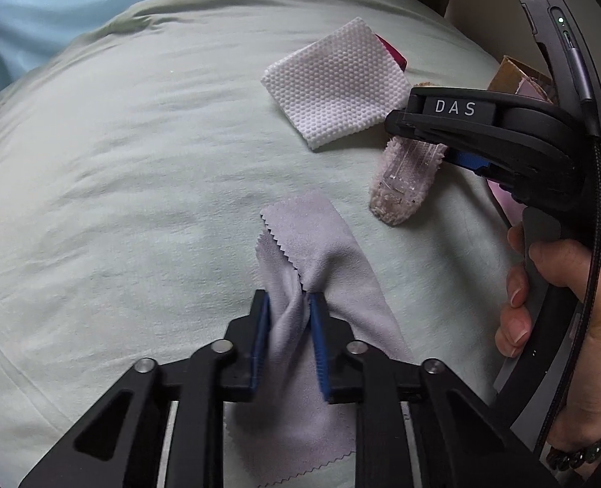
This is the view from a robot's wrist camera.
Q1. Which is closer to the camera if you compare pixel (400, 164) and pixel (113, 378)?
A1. pixel (113, 378)

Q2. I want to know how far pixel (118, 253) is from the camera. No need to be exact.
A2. 11 centimetres

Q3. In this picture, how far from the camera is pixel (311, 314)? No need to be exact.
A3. 11 centimetres

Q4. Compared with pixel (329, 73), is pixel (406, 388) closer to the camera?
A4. yep

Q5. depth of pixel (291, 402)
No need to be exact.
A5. 10 centimetres

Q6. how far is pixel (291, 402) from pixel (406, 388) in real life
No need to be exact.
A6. 5 centimetres

